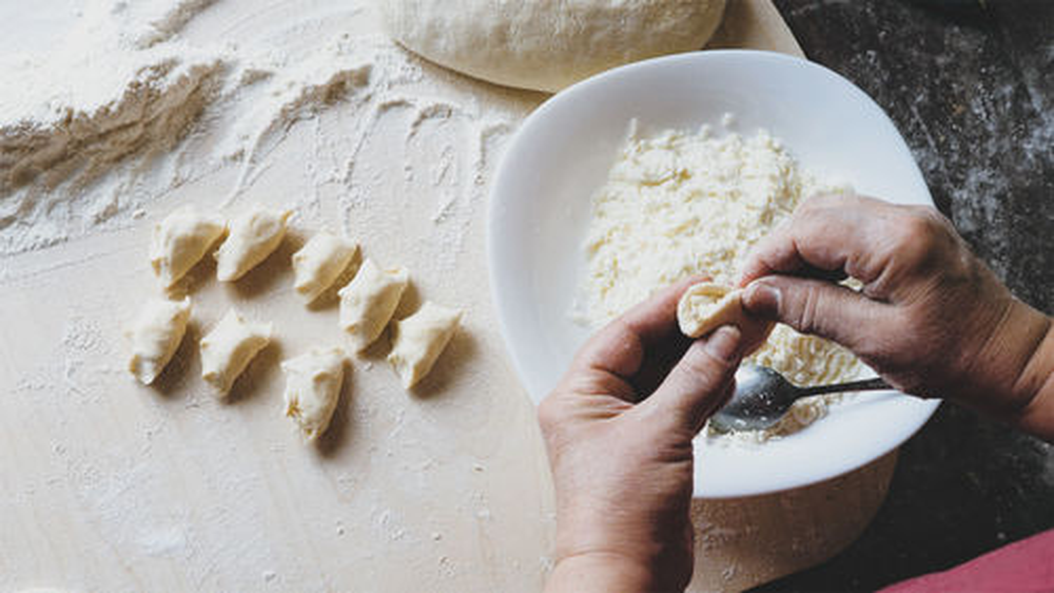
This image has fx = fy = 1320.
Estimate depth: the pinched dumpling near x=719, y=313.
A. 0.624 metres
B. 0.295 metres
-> A. 0.624 metres
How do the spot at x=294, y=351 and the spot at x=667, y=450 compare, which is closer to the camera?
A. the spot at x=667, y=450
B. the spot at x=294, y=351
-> A. the spot at x=667, y=450
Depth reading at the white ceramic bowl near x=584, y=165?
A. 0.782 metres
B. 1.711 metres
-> A. 0.782 metres
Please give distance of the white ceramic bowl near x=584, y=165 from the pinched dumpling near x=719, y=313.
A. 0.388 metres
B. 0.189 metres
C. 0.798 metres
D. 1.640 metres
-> B. 0.189 metres
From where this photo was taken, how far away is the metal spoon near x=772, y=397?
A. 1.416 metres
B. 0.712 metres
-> B. 0.712 metres
